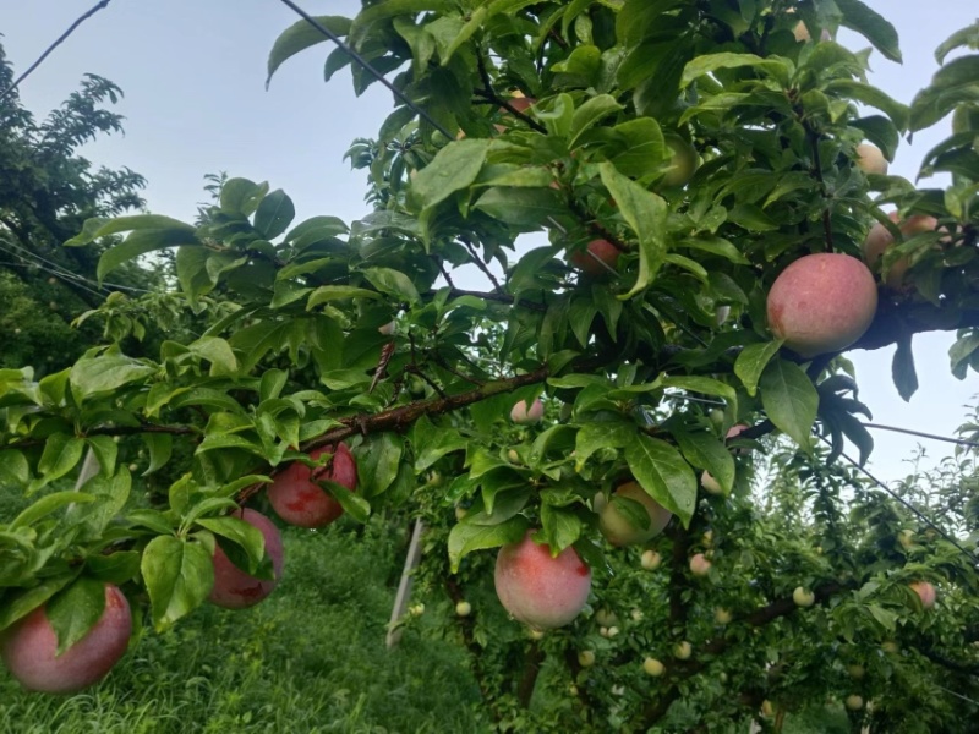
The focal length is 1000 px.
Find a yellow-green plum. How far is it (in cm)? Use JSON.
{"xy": [822, 303], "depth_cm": 57.2}
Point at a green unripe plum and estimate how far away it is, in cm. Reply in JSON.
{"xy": [541, 584], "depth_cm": 59.6}
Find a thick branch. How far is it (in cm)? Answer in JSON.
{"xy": [410, 416], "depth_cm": 66.3}
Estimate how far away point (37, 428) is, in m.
0.587
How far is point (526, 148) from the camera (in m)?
0.505
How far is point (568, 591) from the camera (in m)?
0.601
